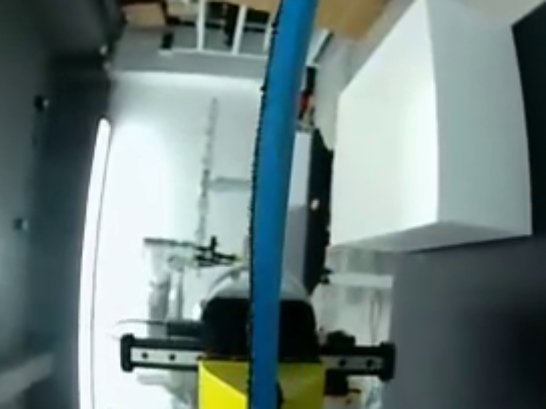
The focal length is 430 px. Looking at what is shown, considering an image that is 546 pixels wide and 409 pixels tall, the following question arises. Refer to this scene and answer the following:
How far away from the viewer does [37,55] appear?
4192 mm

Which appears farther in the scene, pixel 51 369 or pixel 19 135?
pixel 51 369

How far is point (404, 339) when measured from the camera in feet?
2.386

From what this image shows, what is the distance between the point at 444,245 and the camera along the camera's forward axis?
24.45 inches

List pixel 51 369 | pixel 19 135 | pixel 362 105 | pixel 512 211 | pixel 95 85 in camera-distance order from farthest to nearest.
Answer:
pixel 95 85 > pixel 51 369 > pixel 19 135 > pixel 362 105 > pixel 512 211

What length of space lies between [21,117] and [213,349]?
4882mm

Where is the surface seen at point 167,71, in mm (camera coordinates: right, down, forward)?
(-1284, -1685, 4987)

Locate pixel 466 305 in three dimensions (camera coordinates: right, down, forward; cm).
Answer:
(27.9, 13.7, 55.3)

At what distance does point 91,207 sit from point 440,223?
4.776 m

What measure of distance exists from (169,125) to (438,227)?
482.3cm

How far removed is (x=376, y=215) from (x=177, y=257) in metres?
1.243

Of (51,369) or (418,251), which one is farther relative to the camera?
(51,369)

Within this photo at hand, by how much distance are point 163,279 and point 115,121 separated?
3.813 m

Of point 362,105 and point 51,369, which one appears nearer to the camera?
point 362,105

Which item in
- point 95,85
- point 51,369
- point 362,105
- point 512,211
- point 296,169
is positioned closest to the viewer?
point 512,211

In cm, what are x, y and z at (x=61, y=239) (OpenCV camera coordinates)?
(-251.9, 32.3, 462.0)

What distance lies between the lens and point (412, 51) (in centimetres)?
50.3

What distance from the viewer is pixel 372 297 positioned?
2785mm

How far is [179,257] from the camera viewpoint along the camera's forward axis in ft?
5.533

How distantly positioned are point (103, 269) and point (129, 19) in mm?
2999

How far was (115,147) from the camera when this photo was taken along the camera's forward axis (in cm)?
485.9

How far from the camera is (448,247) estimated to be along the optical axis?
24.74 inches

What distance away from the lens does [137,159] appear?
191.74 inches
